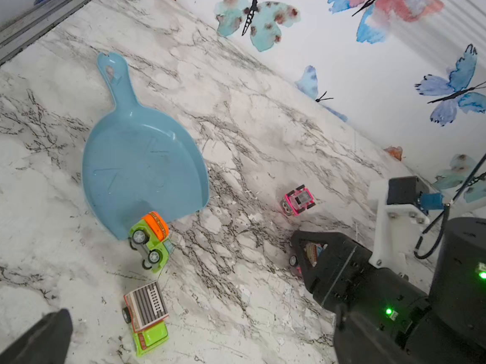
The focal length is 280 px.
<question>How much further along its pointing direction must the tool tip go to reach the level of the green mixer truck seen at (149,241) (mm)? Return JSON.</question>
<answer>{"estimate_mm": 146}</answer>
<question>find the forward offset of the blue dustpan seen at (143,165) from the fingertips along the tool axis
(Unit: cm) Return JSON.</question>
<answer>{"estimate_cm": 23.2}</answer>
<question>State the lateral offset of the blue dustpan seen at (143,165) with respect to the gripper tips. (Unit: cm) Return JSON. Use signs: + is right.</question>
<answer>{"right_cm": -6.7}</answer>
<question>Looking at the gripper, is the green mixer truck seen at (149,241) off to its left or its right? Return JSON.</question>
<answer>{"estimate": "left"}</answer>
